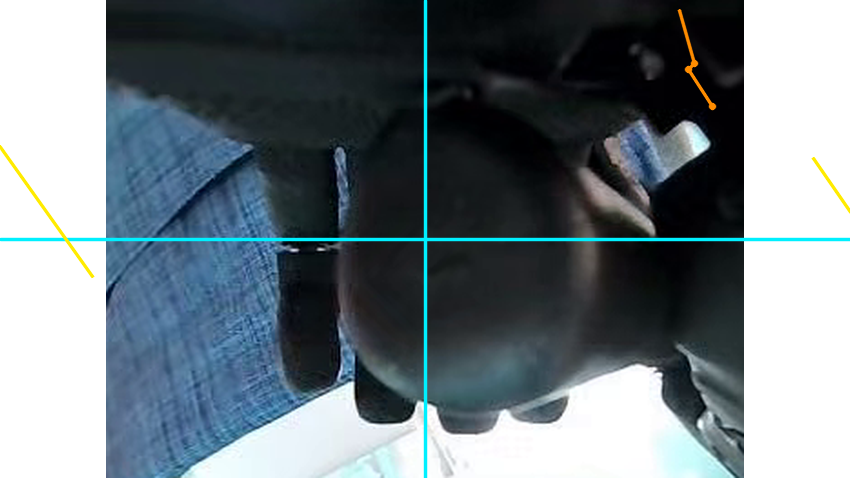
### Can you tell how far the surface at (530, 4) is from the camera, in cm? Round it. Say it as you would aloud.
five centimetres

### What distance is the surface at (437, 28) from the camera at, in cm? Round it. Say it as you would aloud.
five centimetres

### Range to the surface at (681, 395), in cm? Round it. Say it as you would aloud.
eight centimetres

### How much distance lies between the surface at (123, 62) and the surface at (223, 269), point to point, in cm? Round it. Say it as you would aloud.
twenty-one centimetres

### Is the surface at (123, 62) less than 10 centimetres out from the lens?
yes

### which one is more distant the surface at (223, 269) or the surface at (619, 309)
the surface at (223, 269)

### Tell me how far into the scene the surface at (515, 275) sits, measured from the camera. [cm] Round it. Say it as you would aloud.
six centimetres

